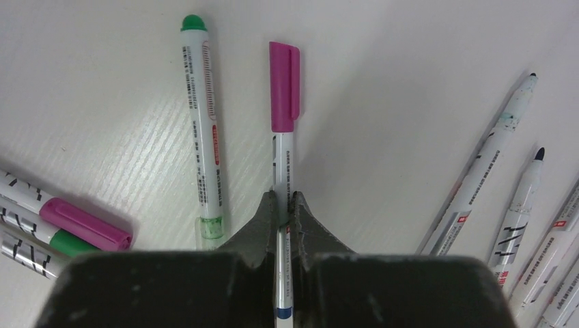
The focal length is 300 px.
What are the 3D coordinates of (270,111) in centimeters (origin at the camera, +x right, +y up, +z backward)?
(-0.9, 2.6, -14.4)

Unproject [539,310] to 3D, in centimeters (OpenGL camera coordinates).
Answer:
(15.1, -8.7, -17.6)

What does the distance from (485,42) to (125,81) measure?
175 millimetres

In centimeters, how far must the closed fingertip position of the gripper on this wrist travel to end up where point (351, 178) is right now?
3.6

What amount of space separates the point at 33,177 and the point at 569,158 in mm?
277

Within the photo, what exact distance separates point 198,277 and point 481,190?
0.171m

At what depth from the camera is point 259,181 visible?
15.0 cm

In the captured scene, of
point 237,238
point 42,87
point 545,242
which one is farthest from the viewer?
point 545,242

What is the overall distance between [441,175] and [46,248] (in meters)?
0.205

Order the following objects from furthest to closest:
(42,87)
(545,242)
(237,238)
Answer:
(545,242) → (42,87) → (237,238)

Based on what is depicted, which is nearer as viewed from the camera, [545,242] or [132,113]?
[132,113]

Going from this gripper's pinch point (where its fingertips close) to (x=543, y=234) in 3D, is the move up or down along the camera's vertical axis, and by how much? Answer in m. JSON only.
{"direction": "down", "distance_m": 0.023}

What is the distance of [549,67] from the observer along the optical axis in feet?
0.491

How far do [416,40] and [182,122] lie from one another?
0.394 ft

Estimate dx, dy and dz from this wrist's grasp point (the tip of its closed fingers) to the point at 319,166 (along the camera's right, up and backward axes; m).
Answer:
(0.018, 0.016, -0.001)

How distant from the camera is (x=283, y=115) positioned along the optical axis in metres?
0.135

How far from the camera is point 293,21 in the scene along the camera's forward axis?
0.137 metres

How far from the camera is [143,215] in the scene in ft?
0.490

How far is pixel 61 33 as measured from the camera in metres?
0.131

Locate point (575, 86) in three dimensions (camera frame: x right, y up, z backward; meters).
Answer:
(0.149, 0.041, -0.152)

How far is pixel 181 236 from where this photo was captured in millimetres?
153

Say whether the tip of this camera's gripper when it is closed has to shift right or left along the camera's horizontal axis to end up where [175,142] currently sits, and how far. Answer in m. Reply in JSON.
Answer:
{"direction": "left", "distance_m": 0.053}

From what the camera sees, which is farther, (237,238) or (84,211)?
(84,211)

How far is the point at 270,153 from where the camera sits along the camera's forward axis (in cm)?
14.8

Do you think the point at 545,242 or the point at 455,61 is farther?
the point at 545,242

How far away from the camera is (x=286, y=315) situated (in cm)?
9.9

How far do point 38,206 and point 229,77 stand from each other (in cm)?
10.8
